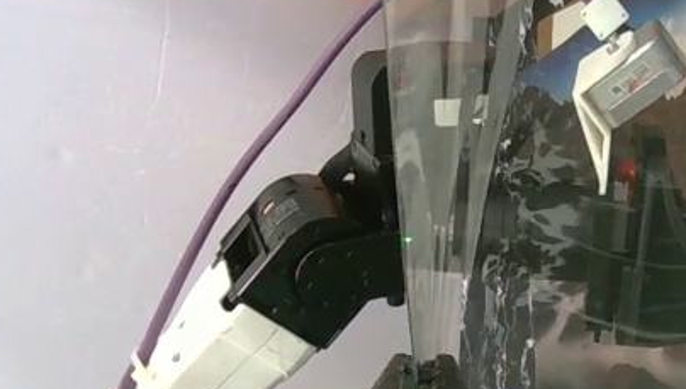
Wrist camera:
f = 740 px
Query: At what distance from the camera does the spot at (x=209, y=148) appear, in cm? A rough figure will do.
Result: 79 centimeters.
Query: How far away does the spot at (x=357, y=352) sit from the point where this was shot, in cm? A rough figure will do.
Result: 83 centimeters.
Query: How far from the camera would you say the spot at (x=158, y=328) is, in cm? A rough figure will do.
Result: 41 centimeters.
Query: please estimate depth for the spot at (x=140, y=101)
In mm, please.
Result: 778 millimeters.
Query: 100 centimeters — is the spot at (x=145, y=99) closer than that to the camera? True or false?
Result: True.
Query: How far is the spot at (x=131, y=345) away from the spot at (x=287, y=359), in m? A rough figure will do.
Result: 0.44 meters.
